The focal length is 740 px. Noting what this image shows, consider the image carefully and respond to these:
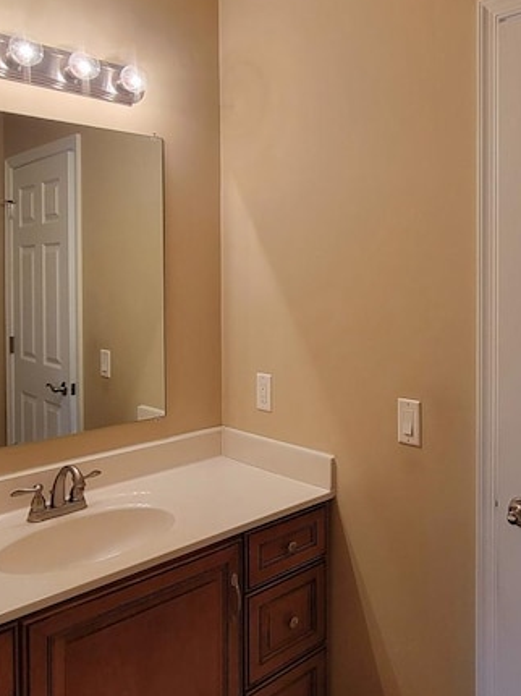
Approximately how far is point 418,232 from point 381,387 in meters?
0.40

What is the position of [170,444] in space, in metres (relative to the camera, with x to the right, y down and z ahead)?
(-0.28, 0.31, 2.31)

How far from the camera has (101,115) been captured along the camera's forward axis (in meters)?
2.21

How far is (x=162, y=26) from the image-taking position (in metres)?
2.35

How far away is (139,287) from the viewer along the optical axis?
2.27m

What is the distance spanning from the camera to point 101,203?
2171 millimetres

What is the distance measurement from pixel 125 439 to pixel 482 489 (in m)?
1.08

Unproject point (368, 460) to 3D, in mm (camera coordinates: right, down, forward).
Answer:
(293, 308, 1981)

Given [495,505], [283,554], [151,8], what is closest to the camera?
[495,505]

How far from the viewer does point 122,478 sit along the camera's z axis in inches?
86.0

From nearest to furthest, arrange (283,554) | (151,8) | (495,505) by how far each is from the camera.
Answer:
1. (495,505)
2. (283,554)
3. (151,8)

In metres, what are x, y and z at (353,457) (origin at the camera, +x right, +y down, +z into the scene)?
(0.26, 0.31, 2.03)

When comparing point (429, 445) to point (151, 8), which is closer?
point (429, 445)

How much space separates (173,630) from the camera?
1.67m

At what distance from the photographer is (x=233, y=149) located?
2.44 meters

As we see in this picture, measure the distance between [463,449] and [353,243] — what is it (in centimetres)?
63

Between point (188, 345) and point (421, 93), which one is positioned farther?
point (188, 345)

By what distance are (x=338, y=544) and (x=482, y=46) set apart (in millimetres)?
1283

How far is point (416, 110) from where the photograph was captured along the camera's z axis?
1876 mm

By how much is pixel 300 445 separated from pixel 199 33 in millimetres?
1267

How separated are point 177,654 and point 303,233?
1.20 meters

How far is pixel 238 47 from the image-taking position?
7.94ft

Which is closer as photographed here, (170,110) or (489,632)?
(489,632)
